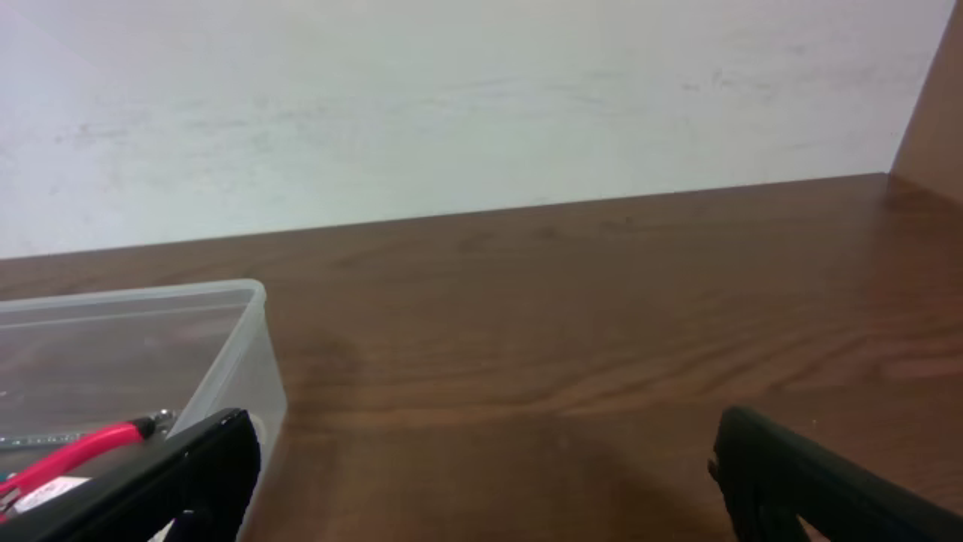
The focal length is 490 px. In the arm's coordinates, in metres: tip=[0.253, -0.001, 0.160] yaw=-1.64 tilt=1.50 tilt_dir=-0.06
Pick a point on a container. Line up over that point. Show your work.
Container: at (115, 356)
Spot straight below the gripper: below the image
Error right in the image ≈ -0.263 m
Error up in the image ≈ 0.192 m
Image right, in the arm's axes = (cos(yaw), sin(yaw)) = (cos(-1.64), sin(-1.64)) = (-0.069, -0.998)
Image up, in the arm's axes = (-sin(yaw), cos(yaw)) = (0.998, -0.069)
Move = error right · image right + error up · image up = -0.263 · (-0.069, -0.998) + 0.192 · (0.998, -0.069) = (0.210, 0.249) m
Target = tip + move = (0.253, -0.001) + (0.210, 0.249) = (0.463, 0.248) m
Length of the move = √(0.210² + 0.249²) = 0.326 m
Lined up before the move (within 0.02 m)? 0.326 ≥ 0.02, so no
